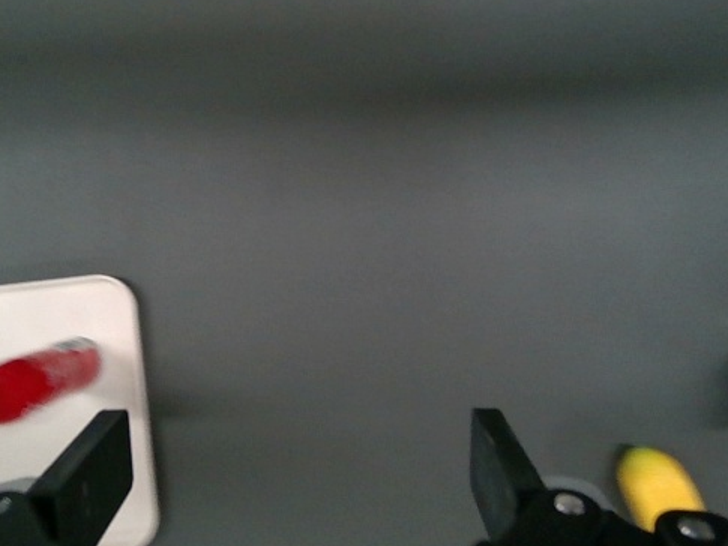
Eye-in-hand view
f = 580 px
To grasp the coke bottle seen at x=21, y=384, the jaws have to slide left.
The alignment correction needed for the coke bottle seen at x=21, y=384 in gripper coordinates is 0.23 metres left and 0.11 metres down.
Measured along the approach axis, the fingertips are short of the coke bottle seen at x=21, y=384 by 0.27 metres.
